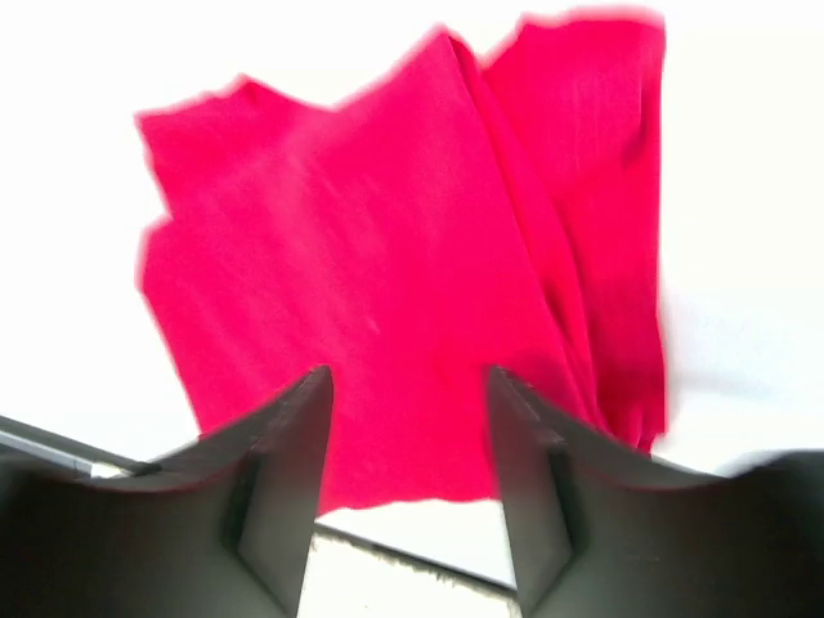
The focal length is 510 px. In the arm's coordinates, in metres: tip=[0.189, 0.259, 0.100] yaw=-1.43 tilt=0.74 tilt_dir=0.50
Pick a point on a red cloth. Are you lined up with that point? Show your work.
Red cloth: pixel (425, 232)
Going straight down, the gripper lands at: (462, 328)
Offset right in the image ≈ -0.016 m
Offset up in the image ≈ 0.040 m
Image right, in the arm's axes = (cos(yaw), sin(yaw)) = (cos(-1.43), sin(-1.43)) = (0.140, -0.990)
Image up, in the arm's axes = (-sin(yaw), cos(yaw)) = (0.990, 0.140)
Move = offset right × image right + offset up × image up = -0.016 × (0.140, -0.990) + 0.040 × (0.990, 0.140) = (0.037, 0.021) m
Goal = tip + move = (0.189, 0.259) + (0.037, 0.021) = (0.226, 0.280) m
Length of the move = √(0.037² + 0.021²) = 0.043 m
Lined up (within 0.02 m)? 0.043 ≥ 0.02, so no
